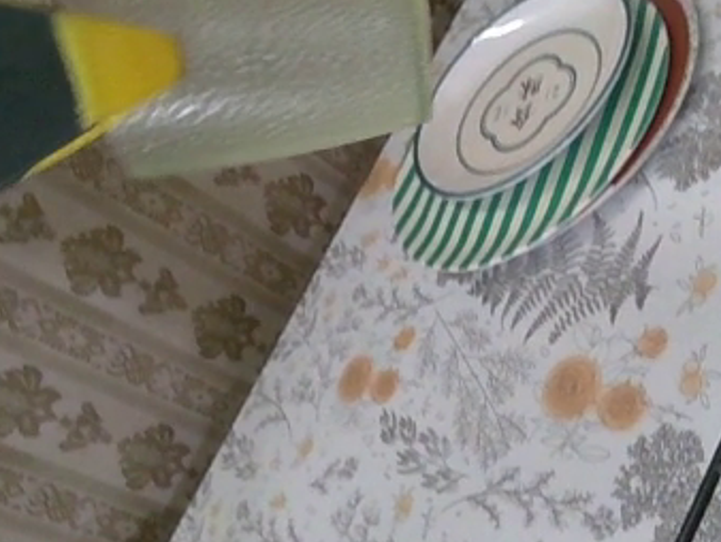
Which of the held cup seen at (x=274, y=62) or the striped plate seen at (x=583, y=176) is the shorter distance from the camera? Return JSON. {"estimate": "held cup"}
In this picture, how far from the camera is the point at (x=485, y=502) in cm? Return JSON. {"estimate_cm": 49.3}
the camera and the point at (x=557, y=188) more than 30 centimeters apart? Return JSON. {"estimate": true}
